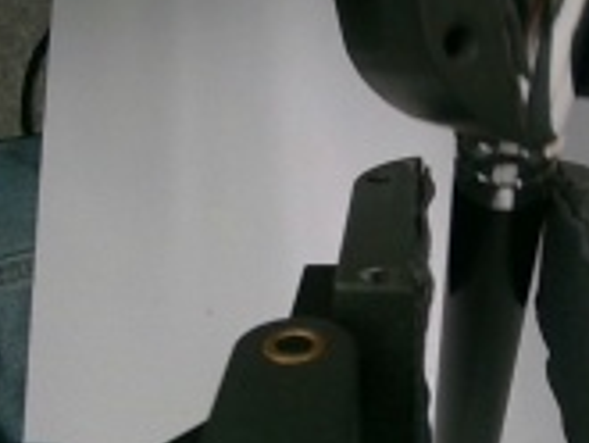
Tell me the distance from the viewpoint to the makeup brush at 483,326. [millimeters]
Around 98 millimeters
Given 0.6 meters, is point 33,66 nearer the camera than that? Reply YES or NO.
NO
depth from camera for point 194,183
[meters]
Around 0.220 meters
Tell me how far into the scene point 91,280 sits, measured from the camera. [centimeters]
Around 21.3 centimeters
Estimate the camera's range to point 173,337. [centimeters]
Around 20.2 centimeters
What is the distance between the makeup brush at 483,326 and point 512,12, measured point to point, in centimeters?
Around 4.3 centimeters
